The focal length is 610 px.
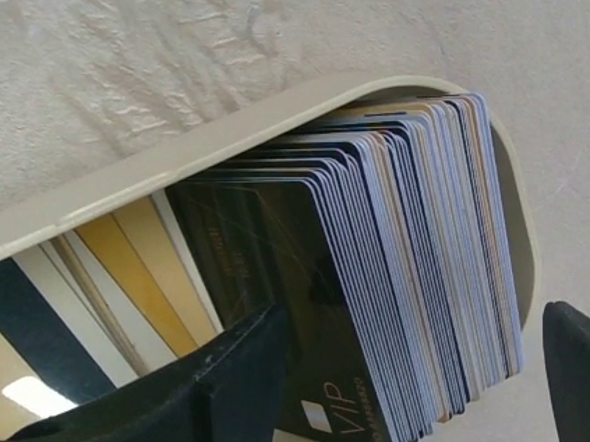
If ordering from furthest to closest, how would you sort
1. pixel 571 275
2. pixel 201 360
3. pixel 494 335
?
pixel 571 275 > pixel 494 335 > pixel 201 360

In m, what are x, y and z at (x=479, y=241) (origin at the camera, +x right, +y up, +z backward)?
(0.047, -0.005, -0.149)

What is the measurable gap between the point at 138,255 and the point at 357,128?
0.248 feet

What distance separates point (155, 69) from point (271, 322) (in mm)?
77

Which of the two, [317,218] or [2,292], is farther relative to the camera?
[2,292]

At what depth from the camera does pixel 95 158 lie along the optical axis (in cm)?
17.1

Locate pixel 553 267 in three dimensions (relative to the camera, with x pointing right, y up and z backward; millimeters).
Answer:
(104, -18, -230)

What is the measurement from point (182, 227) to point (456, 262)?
80 mm

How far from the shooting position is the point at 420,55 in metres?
0.19

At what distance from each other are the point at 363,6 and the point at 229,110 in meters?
0.05

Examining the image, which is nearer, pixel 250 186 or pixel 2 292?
pixel 250 186

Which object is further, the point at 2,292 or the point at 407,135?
the point at 2,292

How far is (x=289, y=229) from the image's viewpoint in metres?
0.14

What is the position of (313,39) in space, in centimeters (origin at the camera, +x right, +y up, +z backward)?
(0.6, 5.2, -17.9)

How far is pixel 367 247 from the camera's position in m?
0.14

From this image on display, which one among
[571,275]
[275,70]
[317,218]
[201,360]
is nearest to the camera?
[201,360]

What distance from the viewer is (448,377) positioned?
152 mm

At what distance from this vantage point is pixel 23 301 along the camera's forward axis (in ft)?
0.58

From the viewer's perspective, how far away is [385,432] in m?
0.15

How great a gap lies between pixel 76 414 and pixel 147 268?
0.320ft

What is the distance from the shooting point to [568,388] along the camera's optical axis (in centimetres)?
11.4

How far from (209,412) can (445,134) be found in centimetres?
8.3

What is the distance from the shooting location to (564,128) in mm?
214
